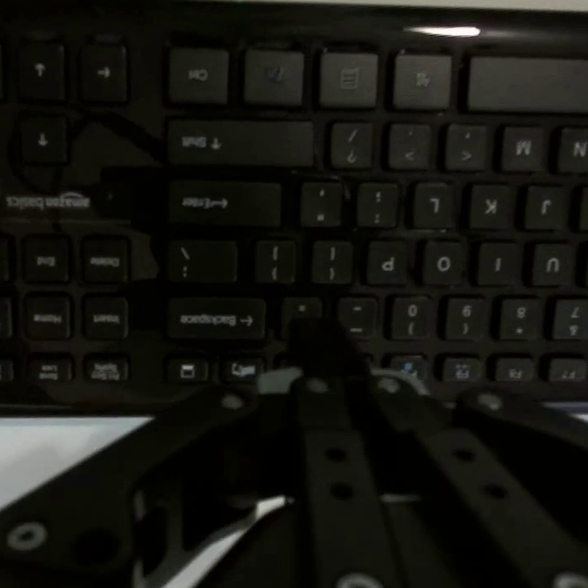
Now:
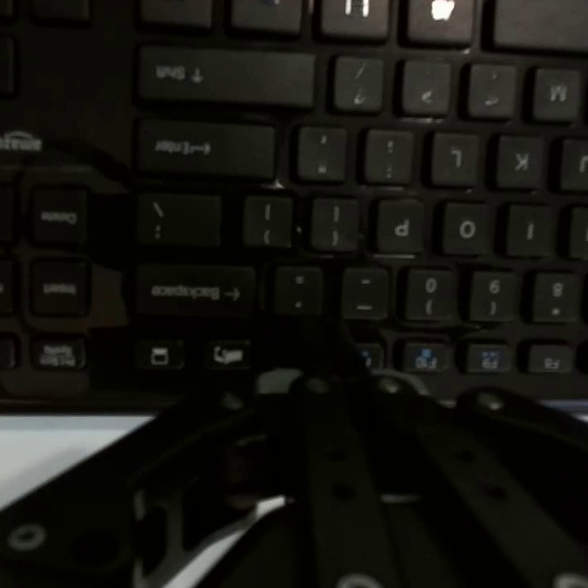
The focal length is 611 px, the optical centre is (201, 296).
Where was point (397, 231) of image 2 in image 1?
[384, 266]
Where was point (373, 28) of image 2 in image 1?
[363, 98]
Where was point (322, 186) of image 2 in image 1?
[321, 230]
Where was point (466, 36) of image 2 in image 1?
[444, 102]
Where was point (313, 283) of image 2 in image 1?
[313, 310]
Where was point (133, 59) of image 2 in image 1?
[163, 131]
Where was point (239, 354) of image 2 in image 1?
[252, 368]
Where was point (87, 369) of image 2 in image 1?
[128, 382]
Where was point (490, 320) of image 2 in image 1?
[463, 338]
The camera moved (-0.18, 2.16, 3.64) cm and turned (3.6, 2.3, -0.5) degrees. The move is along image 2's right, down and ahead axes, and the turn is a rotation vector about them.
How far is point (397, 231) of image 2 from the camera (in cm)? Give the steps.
Same point in image 1: (384, 266)
Lens distortion: small
Corrected for the turn = (384, 266) rotated by (-3.6, -2.3, 0.5) degrees = (357, 306)
Shift in y = 306 - 231 = 75 px
Pixels from centre = 306 - 296 = 10 px
Depth = (focal length * move down - pixels from centre * move ahead) / shift = (611 * 2.16 - 10 * 3.64) / 75 = (1319.76 - 36.4) / 75 = 1283.36 / 75 = 17.1 cm
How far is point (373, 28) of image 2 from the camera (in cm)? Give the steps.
Same point in image 1: (363, 98)
Lens distortion: small
Corrected for the turn = (363, 98) rotated by (-3.6, -2.3, 0.5) degrees = (336, 143)
Shift in y = 143 - 28 = 115 px
Pixels from centre = 143 - 296 = -153 px
Depth = (focal length * move down - pixels from centre * move ahead) / shift = (611 * 2.16 - (-153) * 3.64) / 115 = (1319.76 - (-556.92)) / 115 = 1876.68 / 115 = 16.3 cm
